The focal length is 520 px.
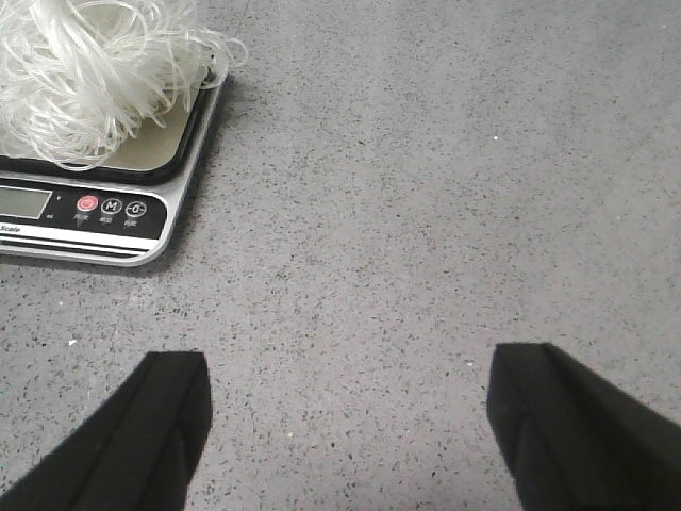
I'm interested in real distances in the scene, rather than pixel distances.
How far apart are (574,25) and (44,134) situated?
0.487 meters

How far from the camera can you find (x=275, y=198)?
36.3cm

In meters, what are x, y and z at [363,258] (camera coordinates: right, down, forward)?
(0.017, 0.010, 0.339)

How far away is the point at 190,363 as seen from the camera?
0.325 feet

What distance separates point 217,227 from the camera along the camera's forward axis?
1.130ft

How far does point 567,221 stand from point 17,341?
0.354 meters

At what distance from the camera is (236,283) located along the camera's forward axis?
0.320m

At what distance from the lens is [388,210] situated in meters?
0.365

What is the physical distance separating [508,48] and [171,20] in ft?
1.015

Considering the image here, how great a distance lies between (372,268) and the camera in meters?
0.335

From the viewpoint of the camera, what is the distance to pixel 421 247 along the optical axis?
34.8 cm

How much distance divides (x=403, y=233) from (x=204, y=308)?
138 millimetres

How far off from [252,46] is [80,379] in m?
0.315

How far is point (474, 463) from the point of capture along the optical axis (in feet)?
0.883

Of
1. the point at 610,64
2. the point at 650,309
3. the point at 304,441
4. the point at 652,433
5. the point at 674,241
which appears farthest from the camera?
the point at 610,64

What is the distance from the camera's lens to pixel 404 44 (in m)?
0.485

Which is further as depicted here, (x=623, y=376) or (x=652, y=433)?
(x=623, y=376)

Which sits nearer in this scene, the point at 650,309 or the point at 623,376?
the point at 623,376

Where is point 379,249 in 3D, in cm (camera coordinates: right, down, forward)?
(2.8, 0.4, 34.4)

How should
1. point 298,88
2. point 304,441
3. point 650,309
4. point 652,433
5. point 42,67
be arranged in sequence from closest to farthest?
point 652,433, point 304,441, point 42,67, point 650,309, point 298,88

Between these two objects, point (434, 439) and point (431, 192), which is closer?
point (434, 439)

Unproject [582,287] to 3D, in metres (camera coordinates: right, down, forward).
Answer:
(0.158, 0.029, 0.339)

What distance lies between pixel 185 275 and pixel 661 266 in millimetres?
311
